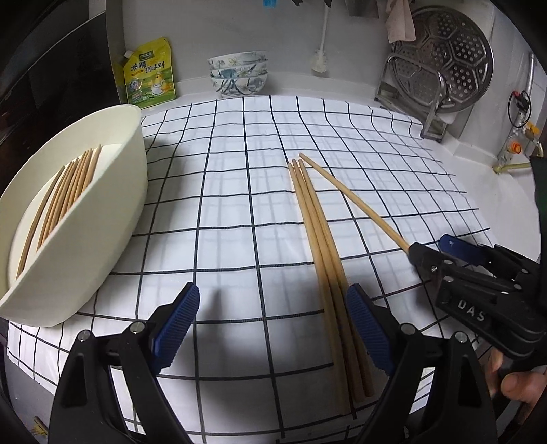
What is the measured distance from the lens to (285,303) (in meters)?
0.138

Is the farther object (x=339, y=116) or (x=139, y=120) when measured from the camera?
(x=339, y=116)

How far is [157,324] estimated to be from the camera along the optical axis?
7.2 cm

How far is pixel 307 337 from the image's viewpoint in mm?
124

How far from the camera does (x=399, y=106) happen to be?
40.7 cm

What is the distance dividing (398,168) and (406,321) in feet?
0.705

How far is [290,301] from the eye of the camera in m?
0.139

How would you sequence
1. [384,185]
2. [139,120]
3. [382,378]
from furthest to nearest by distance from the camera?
[384,185] > [139,120] > [382,378]

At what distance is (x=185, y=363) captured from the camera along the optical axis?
0.106 metres

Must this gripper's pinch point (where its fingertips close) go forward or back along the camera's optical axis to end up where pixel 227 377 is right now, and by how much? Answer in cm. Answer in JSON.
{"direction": "back", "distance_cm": 2.7}

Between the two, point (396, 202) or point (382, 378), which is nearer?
point (382, 378)

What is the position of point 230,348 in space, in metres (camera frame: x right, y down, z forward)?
(-0.027, 0.076, 0.116)

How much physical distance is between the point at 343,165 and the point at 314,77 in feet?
1.184

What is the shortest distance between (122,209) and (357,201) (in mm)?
214

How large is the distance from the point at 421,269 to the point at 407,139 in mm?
292

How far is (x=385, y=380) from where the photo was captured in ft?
0.334

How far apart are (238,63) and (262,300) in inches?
14.69

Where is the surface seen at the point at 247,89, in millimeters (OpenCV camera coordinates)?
(-48, -264, 329)

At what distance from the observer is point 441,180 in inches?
9.81

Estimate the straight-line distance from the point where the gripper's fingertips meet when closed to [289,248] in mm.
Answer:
42

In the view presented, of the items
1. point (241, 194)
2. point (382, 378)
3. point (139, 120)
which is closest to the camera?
point (382, 378)

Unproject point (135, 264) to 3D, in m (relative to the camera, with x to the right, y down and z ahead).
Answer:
(-0.114, 0.030, 0.145)

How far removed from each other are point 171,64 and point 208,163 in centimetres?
37.4

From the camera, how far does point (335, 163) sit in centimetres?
24.2

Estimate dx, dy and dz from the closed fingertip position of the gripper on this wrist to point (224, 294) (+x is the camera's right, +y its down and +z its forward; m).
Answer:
(-0.034, 0.011, 0.008)

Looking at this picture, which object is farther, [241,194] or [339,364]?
[241,194]

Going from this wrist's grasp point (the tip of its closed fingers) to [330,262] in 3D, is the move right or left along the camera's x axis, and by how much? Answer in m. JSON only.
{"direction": "right", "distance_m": 0.044}
